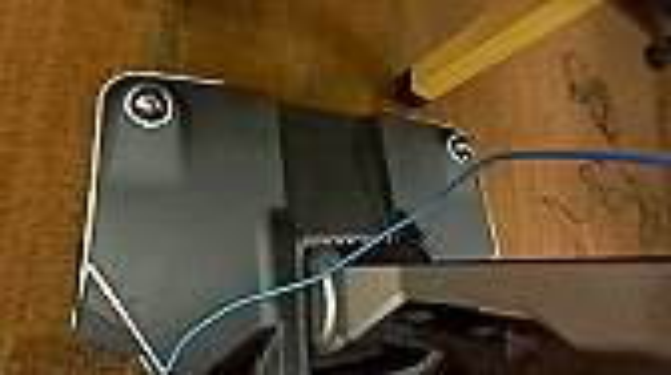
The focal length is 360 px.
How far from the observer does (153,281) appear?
401mm

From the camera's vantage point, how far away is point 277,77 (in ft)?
2.874

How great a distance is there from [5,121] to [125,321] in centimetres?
47.8

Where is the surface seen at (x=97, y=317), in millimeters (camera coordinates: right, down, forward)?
(-270, 147, 411)

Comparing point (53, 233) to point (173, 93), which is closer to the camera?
point (173, 93)

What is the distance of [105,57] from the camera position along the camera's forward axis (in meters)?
0.696

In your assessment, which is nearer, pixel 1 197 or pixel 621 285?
pixel 621 285

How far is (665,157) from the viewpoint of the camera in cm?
18.1

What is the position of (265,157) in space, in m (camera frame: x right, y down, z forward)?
(-0.097, -0.042, 0.506)

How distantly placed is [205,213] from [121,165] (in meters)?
0.109

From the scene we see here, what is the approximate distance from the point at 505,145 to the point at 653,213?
109.7cm

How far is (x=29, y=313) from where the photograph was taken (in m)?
0.582

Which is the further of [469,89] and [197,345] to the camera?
[469,89]

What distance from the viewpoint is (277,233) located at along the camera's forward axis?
1.553 feet

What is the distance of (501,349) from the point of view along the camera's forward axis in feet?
0.843

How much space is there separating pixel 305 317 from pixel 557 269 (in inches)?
11.40

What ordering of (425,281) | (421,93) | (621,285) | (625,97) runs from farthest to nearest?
(625,97)
(421,93)
(425,281)
(621,285)

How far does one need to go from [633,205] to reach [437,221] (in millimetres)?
1587

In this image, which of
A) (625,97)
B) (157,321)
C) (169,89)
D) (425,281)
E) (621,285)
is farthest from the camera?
(625,97)

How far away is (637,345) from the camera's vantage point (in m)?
0.177

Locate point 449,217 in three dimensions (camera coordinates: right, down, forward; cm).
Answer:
(20.6, 5.4, 65.4)

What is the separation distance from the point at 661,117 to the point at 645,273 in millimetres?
2546

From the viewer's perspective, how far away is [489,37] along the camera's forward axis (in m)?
0.790
